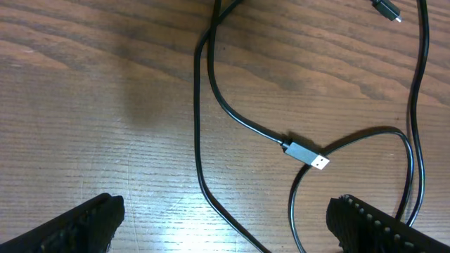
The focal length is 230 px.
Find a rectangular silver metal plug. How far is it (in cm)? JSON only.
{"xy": [309, 156], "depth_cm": 19.7}
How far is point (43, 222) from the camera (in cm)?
17.2
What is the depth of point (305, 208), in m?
0.215
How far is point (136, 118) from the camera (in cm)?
17.4
